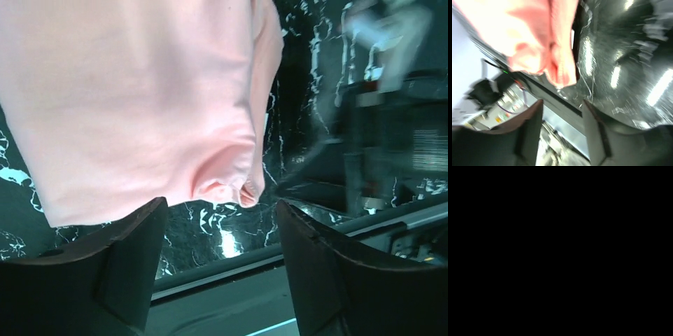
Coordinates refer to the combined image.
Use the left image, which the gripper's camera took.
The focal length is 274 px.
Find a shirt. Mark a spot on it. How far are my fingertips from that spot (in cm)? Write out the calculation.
Where the fingertips would meet: pixel (221, 205), depth ≈ 14.9 cm
Shirt: pixel (140, 91), depth ≈ 21.5 cm
Ahead = object depth - fingertip depth = 21.5 - 14.9 = 6.6 cm
Right of the fingertips ≈ -6.5 cm
Down from the fingertips ≈ -8.2 cm
Straight-line distance = √(ahead² + right² + down²) = √(6.6² + (-6.5)² + (-8.2)²) = 12.4 cm
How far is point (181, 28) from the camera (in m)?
0.21
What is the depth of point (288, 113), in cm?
29.8
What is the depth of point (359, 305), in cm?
6.1
